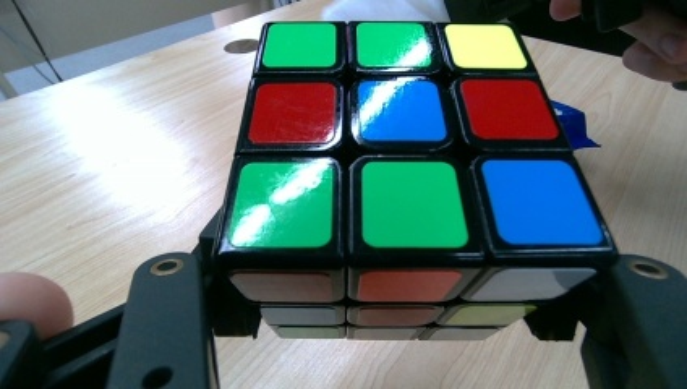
Could you tell me how far apart the spot at [240, 166] and the spot at [496, 54] really are in cm? Digits only. -> 6
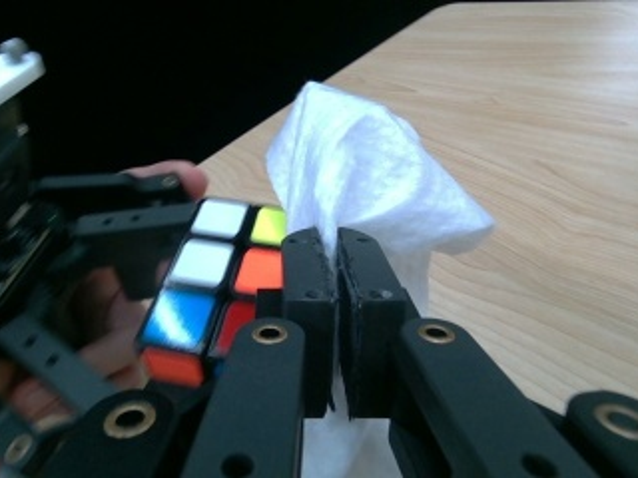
Could you tell me how far apart the spot at [361, 80] and the spot at [569, 200] really are in cm? Digits only. -> 28
